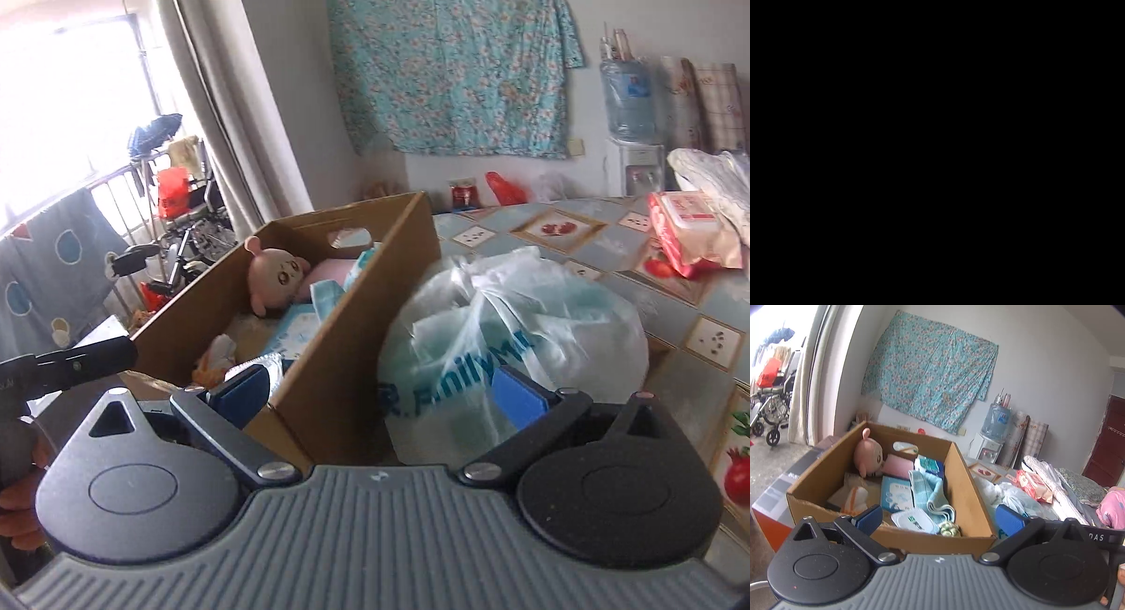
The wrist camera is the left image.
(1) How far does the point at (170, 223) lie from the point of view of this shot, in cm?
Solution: 204.0 cm
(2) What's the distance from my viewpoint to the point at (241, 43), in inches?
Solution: 53.2 in
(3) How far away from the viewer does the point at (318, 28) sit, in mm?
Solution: 1739 mm
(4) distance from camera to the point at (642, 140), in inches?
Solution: 49.8 in
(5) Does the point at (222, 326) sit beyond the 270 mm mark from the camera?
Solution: yes
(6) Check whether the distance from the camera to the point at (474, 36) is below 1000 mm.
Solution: no
